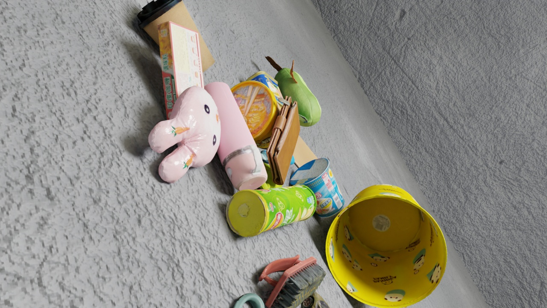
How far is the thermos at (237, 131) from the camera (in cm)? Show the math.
Edges: (206, 84), (255, 189)
Real size across the line of sight ≈ 19.5 cm
Size in pixels = √((255 − 206)² + (189 − 84)²) = 116 px
Focal length ≈ 390 px
Distance = focal length × real size / size in pixels = 390 × 19.5 / 116 = 65.6 cm
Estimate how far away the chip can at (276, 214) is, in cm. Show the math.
Edges: (225, 213), (316, 204)
Real size across the line of sight ≈ 15.9 cm
Size in pixels = √((316 − 225)² + (213 − 204)²) = 91 px
Distance = focal length × real size / size in pixels = 390 × 15.9 / 91 = 68.1 cm
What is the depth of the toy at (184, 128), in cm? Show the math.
Edges: (182, 91), (182, 176)
Real size across the line of sight ≈ 12.2 cm
Size in pixels = 176 − 91 = 85 px
Distance = focal length × real size / size in pixels = 390 × 12.2 / 85 = 56.0 cm
